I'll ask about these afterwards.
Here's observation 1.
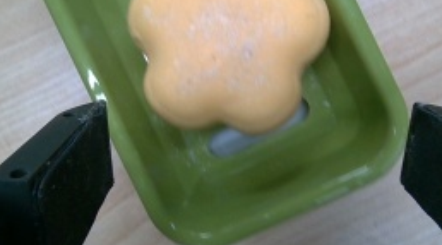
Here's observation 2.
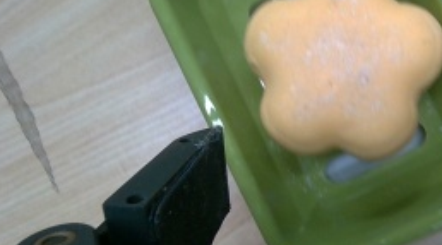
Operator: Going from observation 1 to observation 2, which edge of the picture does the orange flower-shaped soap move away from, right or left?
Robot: left
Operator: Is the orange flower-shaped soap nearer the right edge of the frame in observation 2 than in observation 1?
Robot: yes
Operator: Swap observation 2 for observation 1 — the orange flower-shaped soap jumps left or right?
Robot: left
